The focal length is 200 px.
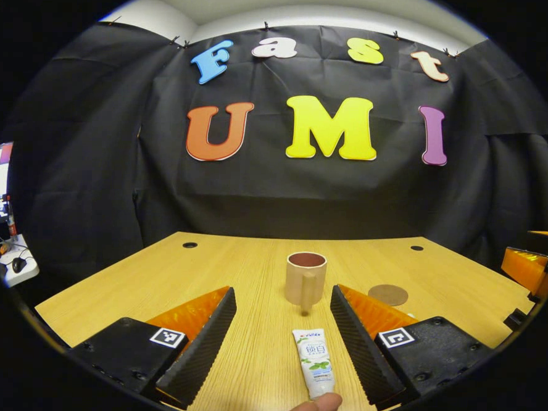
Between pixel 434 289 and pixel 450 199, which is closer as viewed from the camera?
pixel 434 289

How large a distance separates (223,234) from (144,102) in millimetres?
818

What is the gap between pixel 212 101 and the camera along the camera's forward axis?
72.5 centimetres

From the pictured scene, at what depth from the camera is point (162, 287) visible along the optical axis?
34.2 cm

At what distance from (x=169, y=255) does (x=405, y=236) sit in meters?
0.88

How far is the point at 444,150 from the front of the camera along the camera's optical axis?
57.2cm

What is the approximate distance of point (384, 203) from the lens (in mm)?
666

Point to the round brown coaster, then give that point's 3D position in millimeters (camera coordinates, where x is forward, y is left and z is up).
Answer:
[388,295], at (316, -232, -211)

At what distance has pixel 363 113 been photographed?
628 mm

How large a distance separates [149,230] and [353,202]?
0.86 m

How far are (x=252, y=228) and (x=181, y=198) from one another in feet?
1.08

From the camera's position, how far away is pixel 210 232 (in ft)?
2.50

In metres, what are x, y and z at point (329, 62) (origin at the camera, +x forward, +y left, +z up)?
(0.632, -0.229, 0.726)

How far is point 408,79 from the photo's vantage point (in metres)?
0.59

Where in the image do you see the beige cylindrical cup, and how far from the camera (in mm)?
(305, 278), 289 mm

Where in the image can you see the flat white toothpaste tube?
(315, 360)

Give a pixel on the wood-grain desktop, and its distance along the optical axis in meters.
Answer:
(240,273), 0.451 meters

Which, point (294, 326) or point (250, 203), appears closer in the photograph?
point (294, 326)

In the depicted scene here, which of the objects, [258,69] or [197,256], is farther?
[258,69]

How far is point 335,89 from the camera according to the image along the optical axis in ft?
2.08

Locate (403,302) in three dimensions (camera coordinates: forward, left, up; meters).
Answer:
(0.279, -0.249, -0.216)
